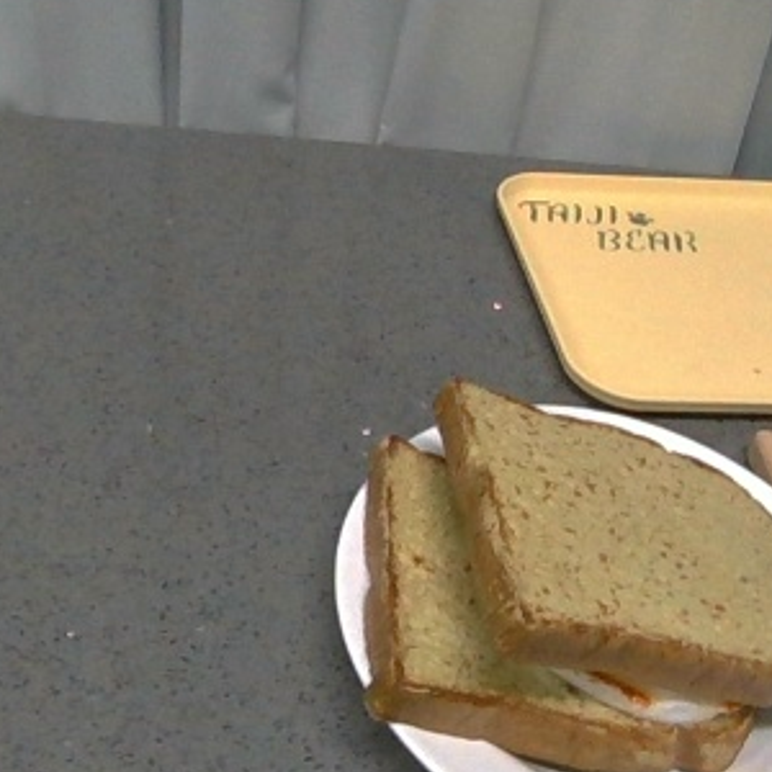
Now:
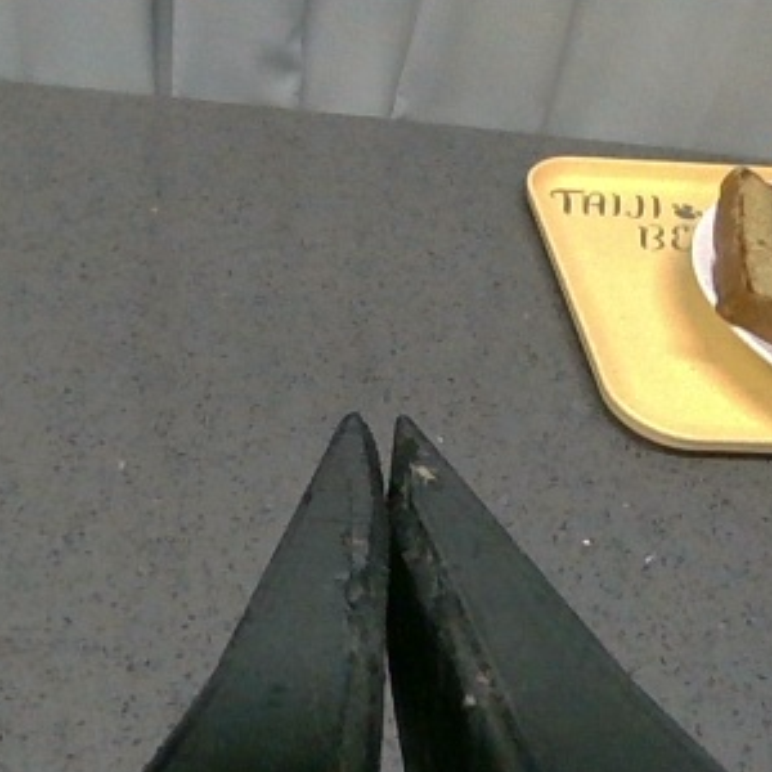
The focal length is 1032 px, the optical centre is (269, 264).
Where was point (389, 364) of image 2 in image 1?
[379, 346]
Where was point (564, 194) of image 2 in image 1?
[531, 205]
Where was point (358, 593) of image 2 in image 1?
on the gripper
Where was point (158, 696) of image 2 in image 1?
[188, 605]
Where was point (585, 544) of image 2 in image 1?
hidden
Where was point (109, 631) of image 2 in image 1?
[145, 557]
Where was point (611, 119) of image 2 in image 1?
[573, 139]
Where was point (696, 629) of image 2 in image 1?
hidden
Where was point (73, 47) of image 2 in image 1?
[91, 82]
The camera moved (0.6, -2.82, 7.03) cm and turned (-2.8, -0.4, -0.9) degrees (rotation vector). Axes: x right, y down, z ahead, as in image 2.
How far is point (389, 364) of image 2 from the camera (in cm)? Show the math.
Match in image 1: (379, 346)
Lens distortion: small
Corrected for the turn = (379, 346) rotated by (2.8, 0.4, 0.9) degrees = (385, 297)
Parallax in y = 297 − 364 = -67 px
Pixels from centre = 297 − 264 = 33 px
Depth = (focal length × move down − pixels from centre × move ahead) / parallax = (1032 × (-2.82) − 33 × 7.03) / (-67) = (-2910.24 − 231.99) / (-67) = -3142.23 / (-67) = 46.9 cm
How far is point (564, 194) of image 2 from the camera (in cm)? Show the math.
Match in image 1: (531, 205)
Lens distortion: small
Corrected for the turn = (531, 205) rotated by (2.8, 0.4, 0.9) degrees = (541, 158)
Parallax in y = 158 − 194 = -36 px
Pixels from centre = 158 − 264 = -106 px
Depth = (focal length × move down − pixels from centre × move ahead) / parallax = (1032 × (-2.82) − (-106) × 7.03) / (-36) = (-2910.24 − (-745.18)) / (-36) = -2165.06 / (-36) = 60.1 cm
